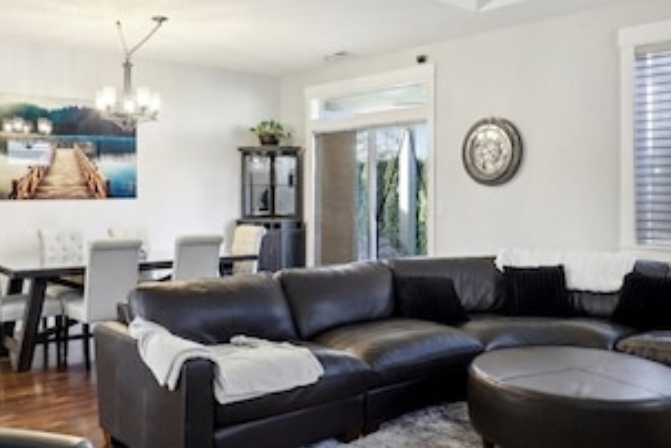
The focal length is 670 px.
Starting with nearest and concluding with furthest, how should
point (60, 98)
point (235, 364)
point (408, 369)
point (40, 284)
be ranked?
point (235, 364)
point (408, 369)
point (40, 284)
point (60, 98)

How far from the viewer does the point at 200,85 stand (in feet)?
23.7

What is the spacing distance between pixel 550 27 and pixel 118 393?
4.22m

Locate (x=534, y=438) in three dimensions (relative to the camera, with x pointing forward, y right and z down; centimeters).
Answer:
(298, 85, 92)

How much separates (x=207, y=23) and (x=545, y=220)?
3.15 metres

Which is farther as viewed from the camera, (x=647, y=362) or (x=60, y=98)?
(x=60, y=98)

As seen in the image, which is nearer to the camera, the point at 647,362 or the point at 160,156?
the point at 647,362

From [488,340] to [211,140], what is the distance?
14.1 feet

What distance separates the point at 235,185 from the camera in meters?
7.63

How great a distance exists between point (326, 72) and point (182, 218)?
88.6 inches

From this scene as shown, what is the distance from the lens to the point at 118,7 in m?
4.78

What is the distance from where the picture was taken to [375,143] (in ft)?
23.1

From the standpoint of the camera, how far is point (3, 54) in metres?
5.88

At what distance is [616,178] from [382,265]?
1891 millimetres

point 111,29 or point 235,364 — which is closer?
point 235,364

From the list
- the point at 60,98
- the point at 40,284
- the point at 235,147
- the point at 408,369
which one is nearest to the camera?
the point at 408,369

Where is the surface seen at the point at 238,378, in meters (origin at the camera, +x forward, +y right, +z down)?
(2.94, -0.43, 0.66)

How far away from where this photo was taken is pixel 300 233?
769 centimetres

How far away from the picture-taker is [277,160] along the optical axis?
7692mm

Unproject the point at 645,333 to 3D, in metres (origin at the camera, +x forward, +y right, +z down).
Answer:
(4.07, 1.82, 0.64)

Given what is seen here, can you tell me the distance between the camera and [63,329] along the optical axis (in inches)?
204

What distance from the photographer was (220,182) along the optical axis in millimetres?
7465

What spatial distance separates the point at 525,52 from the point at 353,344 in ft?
10.3
